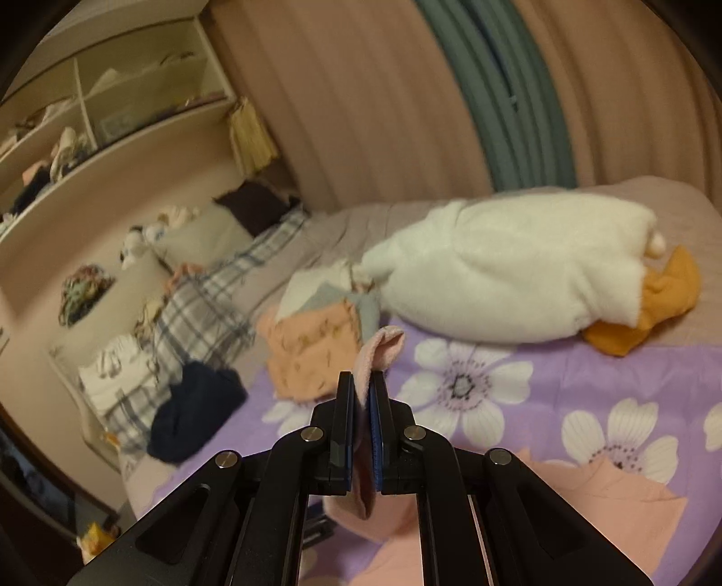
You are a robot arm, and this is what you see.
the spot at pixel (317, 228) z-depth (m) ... 1.162
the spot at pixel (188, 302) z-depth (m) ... 0.846
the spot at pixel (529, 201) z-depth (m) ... 0.342
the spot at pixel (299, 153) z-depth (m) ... 1.261
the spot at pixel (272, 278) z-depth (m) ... 0.924
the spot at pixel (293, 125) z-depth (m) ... 1.153
